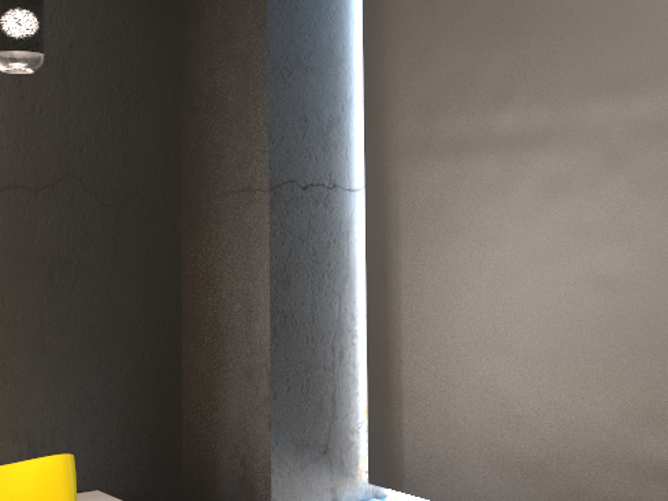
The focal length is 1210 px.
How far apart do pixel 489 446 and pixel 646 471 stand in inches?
26.7

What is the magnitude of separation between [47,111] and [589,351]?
7.54 feet

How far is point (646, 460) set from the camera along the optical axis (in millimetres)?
3698

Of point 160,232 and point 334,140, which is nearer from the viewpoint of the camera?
point 334,140

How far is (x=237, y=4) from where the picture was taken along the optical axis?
471 cm

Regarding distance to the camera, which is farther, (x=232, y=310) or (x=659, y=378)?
(x=232, y=310)

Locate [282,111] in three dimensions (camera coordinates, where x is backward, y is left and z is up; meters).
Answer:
(-4.59, 0.20, 0.53)

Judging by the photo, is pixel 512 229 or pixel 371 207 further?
pixel 371 207

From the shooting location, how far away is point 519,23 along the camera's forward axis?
406 cm

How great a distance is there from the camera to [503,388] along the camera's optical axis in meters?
4.18

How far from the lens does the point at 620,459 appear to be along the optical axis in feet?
12.4

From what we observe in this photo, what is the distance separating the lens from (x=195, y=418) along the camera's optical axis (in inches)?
199

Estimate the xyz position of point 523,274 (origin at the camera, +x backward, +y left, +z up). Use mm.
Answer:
(-4088, -632, -77)

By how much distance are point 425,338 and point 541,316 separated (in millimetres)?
601

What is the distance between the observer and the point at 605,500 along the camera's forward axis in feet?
12.6

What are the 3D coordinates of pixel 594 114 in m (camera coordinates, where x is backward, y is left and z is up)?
(-3.81, -0.82, 0.43)

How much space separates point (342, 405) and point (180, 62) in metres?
1.59

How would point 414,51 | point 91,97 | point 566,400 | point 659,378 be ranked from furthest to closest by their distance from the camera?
point 91,97, point 414,51, point 566,400, point 659,378

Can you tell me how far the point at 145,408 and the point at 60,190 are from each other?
0.97 m

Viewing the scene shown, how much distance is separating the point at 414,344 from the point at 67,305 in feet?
4.54

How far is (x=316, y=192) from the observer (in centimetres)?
469

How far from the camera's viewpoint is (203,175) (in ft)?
16.3

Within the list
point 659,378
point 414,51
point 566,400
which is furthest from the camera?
point 414,51
